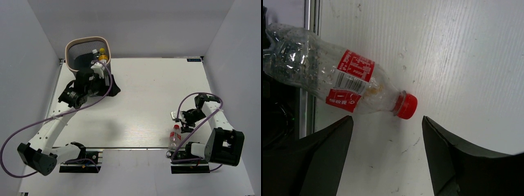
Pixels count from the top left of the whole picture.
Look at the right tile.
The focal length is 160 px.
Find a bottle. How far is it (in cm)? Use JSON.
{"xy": [300, 61], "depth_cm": 14.3}
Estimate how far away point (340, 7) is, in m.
0.182
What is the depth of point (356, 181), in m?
0.240
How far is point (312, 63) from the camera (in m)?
0.144
